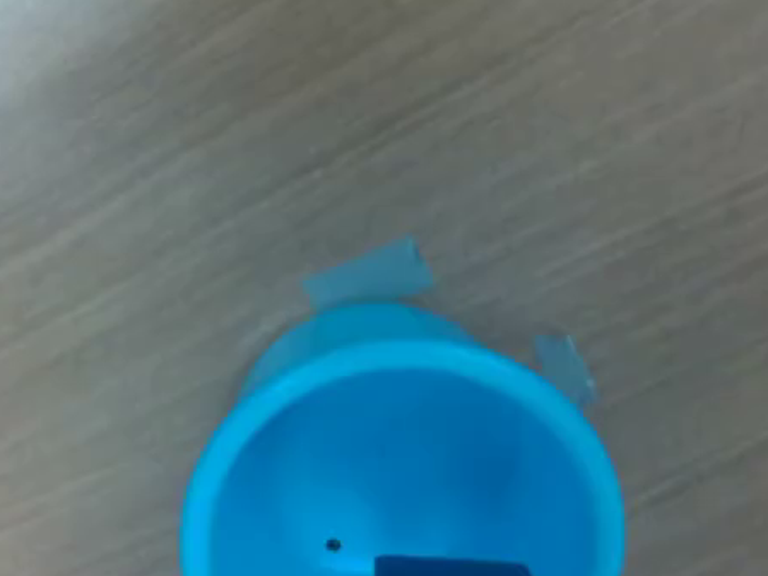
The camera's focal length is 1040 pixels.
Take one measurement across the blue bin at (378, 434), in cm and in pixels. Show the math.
Real size ≈ 9.7 cm
Edge pixels: (182, 549), (605, 449)
Apparent size = √((605 − 182)² + (549 − 449)²) = 435 px
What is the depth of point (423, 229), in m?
0.290
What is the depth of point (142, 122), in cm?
28.3
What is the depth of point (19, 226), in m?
0.292
